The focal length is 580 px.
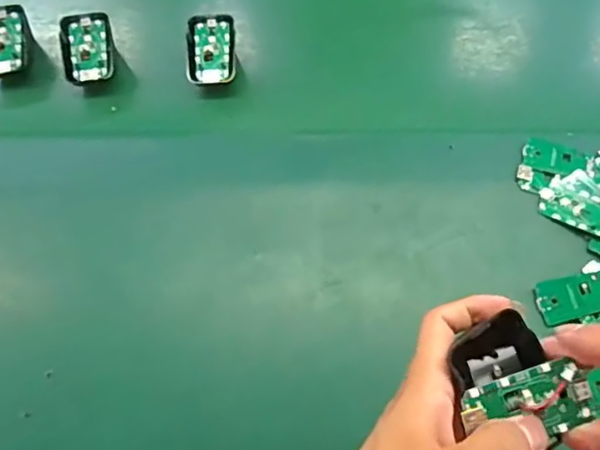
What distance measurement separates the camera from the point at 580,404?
0.27m

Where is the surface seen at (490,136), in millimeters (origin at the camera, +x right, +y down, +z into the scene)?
(170, -78, 492)

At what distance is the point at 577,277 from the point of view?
428mm

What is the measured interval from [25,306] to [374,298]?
25.8cm

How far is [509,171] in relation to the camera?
0.48 metres

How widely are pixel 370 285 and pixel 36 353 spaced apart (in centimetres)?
24.3

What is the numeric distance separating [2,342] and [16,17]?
1.017ft

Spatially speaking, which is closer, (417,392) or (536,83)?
(417,392)

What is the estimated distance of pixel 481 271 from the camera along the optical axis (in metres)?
0.44

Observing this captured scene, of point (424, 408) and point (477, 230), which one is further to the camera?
point (477, 230)

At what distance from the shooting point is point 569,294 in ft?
1.39

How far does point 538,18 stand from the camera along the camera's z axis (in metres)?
0.84

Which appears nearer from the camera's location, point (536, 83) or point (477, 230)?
point (477, 230)

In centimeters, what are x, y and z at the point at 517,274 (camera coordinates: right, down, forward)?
(17.0, 3.9, 43.9)

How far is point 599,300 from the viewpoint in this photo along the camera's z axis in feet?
1.38

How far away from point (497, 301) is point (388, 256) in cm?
16.0

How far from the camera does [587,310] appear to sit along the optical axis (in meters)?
0.42

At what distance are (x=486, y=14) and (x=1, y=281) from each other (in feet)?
2.36

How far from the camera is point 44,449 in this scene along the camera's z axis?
429mm

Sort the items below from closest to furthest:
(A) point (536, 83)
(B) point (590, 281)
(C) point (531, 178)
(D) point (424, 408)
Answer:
(D) point (424, 408) → (B) point (590, 281) → (C) point (531, 178) → (A) point (536, 83)

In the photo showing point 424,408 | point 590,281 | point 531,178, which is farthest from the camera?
point 531,178

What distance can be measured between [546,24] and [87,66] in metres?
0.67

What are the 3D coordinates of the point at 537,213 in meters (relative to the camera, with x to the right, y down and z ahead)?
(0.200, -0.009, 0.465)
